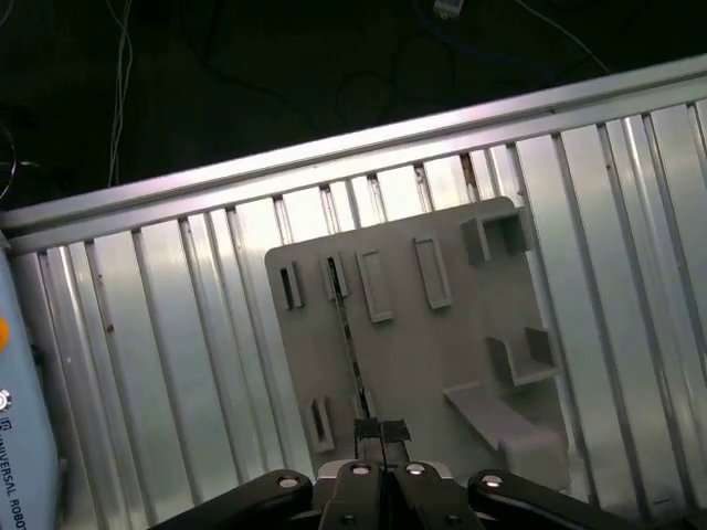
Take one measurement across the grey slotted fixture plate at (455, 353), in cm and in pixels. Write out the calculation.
True span ≈ 19.9 cm
Edges: (296, 395), (548, 338)
Span in pixels = √((548 − 296)² + (395 − 338)²) = 258 px
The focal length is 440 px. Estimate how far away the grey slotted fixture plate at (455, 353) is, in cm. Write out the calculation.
Distance from the camera = focal length × true span ÷ span in pixels = 440 × 19.9 ÷ 258 = 33.9 cm
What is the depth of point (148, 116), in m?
1.179
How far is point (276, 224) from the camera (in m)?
0.361
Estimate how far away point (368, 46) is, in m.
1.184
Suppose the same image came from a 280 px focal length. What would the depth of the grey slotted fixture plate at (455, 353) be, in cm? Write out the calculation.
Distance from the camera = focal length × true span ÷ span in pixels = 280 × 19.9 ÷ 258 = 21.6 cm
